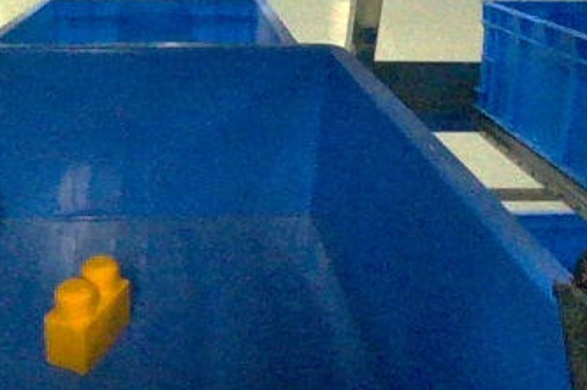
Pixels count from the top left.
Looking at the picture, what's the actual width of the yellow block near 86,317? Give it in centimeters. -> 7.6 cm
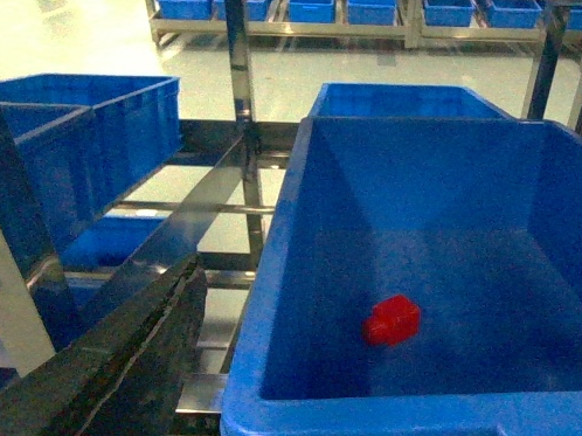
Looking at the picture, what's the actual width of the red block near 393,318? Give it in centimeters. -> 4.3 cm
